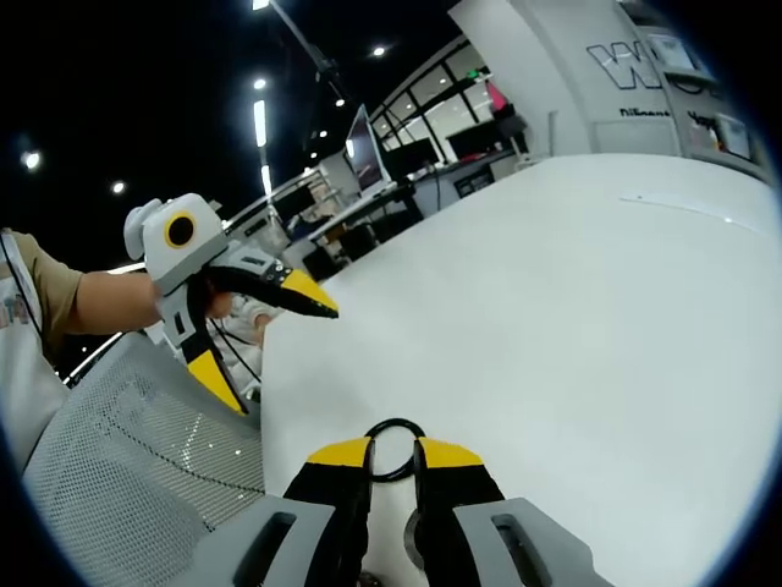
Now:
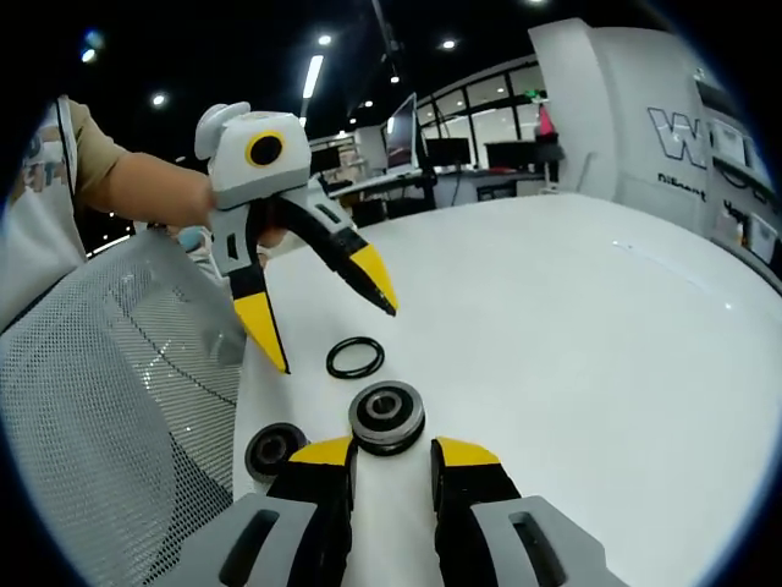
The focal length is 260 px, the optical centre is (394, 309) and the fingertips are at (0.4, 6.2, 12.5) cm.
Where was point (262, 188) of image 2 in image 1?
[191, 265]
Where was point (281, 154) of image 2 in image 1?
[195, 229]
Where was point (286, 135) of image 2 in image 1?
[192, 211]
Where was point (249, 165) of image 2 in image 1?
[173, 249]
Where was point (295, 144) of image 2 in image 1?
[202, 217]
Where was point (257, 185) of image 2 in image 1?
[186, 263]
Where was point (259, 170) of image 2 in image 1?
[183, 250]
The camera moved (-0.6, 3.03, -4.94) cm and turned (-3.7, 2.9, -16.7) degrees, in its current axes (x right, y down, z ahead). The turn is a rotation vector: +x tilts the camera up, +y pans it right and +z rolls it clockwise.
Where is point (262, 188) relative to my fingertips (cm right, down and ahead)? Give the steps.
In image 1: (191, 265)
Lens distortion: too large to triangulate
Depth by eye ≈ 15.4 cm
Right of the camera ≈ -9.5 cm
Down from the camera ≈ -8.6 cm
From the fingertips = (right, down, depth) − fingertips = (-9.5, -8.6, 15.4) − (0.4, 6.2, 12.5) = (-9.9, -14.8, 2.9) cm
Would closing now pinch that exact spot? no
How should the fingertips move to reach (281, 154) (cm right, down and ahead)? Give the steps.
In image 1: (195, 229)
Lens distortion: too large to triangulate
Depth by eye ≈ 14.3 cm
Right of the camera ≈ -7.8 cm
Down from the camera ≈ -10.6 cm
From the fingertips = (right, down, depth) − fingertips = (-7.8, -10.6, 14.3) − (0.4, 6.2, 12.5) = (-8.2, -16.8, 1.8) cm
Would closing now pinch that exact spot? no
